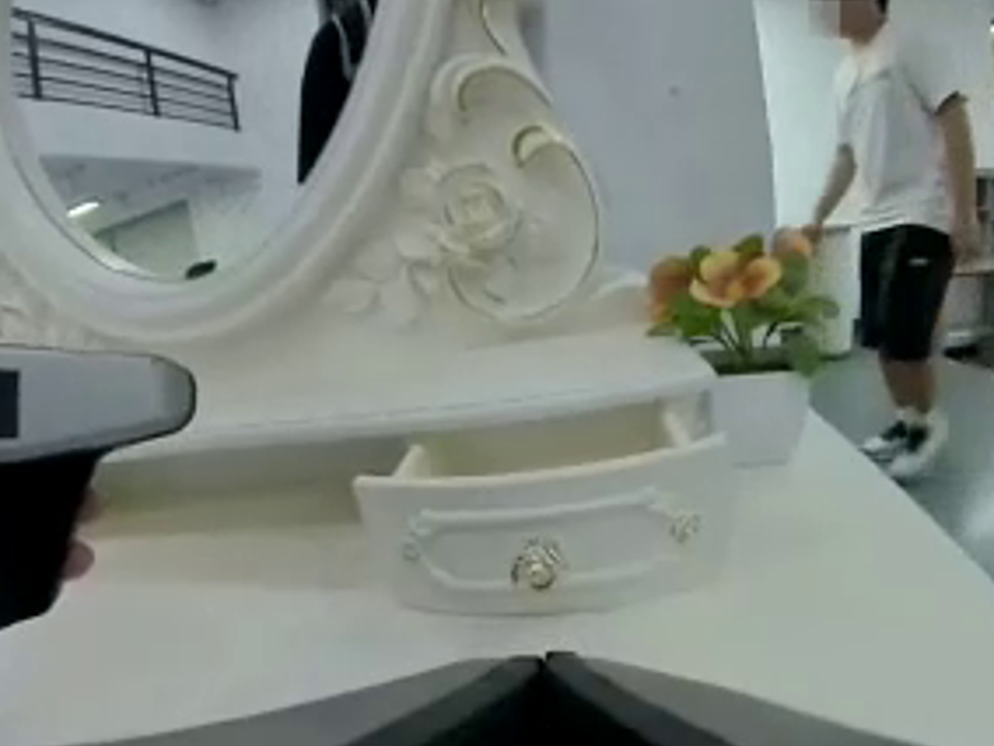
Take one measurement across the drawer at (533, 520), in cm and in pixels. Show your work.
Real span ≈ 17.1 cm
Opposite edges: (373, 544), (733, 491)
Apparent span = √((733 - 373)² + (544 - 491)²) = 364 px
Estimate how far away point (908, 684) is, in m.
0.160
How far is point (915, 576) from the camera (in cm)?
21.3
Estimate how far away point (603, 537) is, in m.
0.224
